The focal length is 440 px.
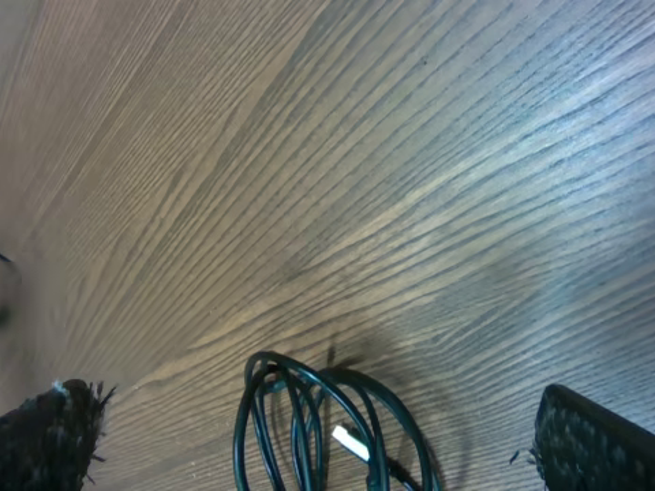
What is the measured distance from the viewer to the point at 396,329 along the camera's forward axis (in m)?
0.255

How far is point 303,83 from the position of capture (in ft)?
0.892

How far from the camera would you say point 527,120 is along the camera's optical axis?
206 mm

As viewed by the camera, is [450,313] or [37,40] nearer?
[450,313]

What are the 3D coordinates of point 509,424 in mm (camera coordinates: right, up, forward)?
(93, -91, 225)

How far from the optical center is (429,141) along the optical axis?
23.3 centimetres

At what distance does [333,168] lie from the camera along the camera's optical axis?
0.266 meters

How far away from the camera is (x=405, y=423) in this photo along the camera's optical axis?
25.0 cm

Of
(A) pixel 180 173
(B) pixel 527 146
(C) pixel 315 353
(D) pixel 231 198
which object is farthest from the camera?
(A) pixel 180 173

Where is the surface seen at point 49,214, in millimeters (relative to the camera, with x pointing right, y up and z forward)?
(-294, 33, 463)

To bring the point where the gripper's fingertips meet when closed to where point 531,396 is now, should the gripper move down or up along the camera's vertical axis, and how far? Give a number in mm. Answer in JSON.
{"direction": "down", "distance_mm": 40}

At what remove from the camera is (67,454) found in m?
0.082

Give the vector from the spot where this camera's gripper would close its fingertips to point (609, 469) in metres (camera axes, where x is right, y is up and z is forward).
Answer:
(0.049, -0.003, -0.020)

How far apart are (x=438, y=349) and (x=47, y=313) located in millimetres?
446

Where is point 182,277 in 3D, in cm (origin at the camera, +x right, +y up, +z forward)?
(-11.6, -2.6, 35.4)

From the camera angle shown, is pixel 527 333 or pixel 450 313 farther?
pixel 450 313

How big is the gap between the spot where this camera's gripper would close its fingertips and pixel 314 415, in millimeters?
202

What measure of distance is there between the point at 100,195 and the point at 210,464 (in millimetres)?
257

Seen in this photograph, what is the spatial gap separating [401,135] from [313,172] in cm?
6.2

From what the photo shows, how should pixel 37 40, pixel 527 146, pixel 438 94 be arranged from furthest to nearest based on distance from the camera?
pixel 37 40 > pixel 438 94 > pixel 527 146

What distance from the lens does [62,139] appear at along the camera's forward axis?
43.4 centimetres

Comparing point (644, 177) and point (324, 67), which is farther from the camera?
point (324, 67)

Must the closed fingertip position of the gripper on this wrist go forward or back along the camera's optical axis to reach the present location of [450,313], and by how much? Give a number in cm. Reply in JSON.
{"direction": "forward", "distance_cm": 14.1}

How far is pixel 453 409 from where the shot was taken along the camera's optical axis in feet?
0.789

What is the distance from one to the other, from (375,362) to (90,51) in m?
0.368

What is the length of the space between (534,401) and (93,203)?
39.4 cm
